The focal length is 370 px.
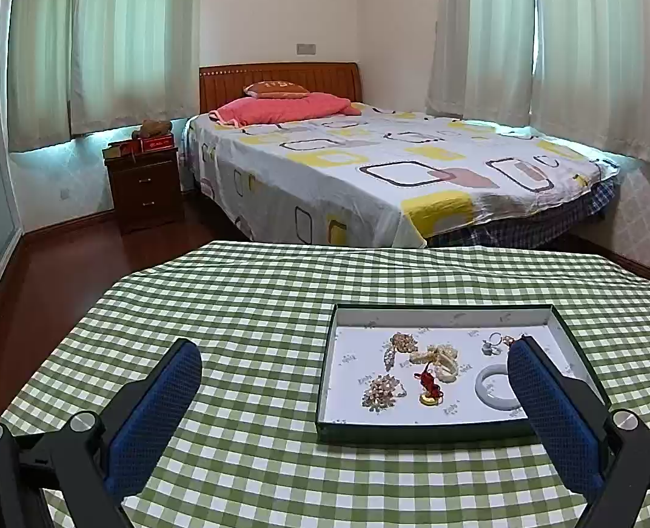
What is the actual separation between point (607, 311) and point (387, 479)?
47.3cm

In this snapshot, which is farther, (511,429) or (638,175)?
(638,175)

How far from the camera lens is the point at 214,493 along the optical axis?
297 mm

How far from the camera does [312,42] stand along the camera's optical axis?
2580 millimetres

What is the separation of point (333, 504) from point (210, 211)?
2252 millimetres

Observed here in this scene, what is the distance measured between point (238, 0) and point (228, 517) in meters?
2.86

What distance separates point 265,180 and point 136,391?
1248mm

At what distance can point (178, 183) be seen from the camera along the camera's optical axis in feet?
6.96

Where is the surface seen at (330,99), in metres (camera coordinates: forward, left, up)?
(2.323, -0.022, 1.093)

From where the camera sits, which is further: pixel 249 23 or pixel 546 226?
pixel 249 23

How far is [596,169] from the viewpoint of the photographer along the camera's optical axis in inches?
51.63

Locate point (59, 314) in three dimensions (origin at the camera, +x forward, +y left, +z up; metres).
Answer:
(1.352, 1.187, -0.244)

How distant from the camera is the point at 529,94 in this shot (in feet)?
5.44

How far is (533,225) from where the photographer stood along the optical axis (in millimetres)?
1062

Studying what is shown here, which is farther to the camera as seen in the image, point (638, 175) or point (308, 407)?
point (638, 175)

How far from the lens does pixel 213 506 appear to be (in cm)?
28.3

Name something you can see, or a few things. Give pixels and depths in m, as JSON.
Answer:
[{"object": "shallow dark-rimmed tray", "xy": [419, 433], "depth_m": 0.332}]

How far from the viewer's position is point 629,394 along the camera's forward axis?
34.0 centimetres
